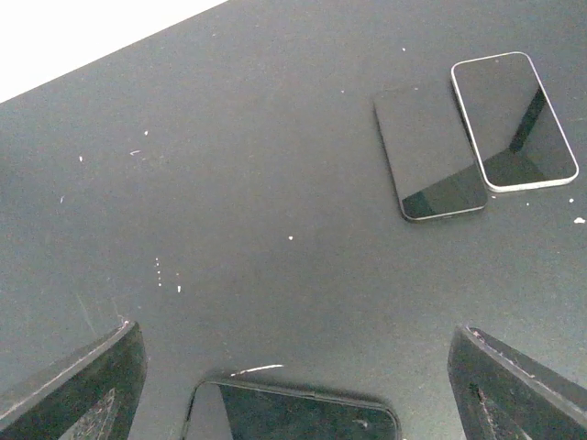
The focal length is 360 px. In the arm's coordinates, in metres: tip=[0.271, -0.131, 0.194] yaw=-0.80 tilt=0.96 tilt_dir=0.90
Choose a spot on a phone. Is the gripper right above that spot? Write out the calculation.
Phone: at (518, 139)
Going straight down, the gripper lands at: (345, 392)
Offset right in the picture ≈ 0.163 m
Offset up in the picture ≈ 0.195 m
Picture right, in the arm's axes = (cos(yaw), sin(yaw)) = (cos(-0.80), sin(-0.80)) = (0.697, -0.717)
Picture up, in the arm's axes = (-sin(yaw), cos(yaw)) = (0.717, 0.697)
Move = offset right × picture right + offset up × picture up = 0.163 × (0.697, -0.717) + 0.195 × (0.717, 0.697) = (0.253, 0.019) m
Target = tip + move = (0.271, -0.131) + (0.253, 0.019) = (0.524, -0.112) m
Length of the move = √(0.253² + 0.019²) = 0.254 m
Lined up (within 0.02 m)? 0.254 ≥ 0.02, so no
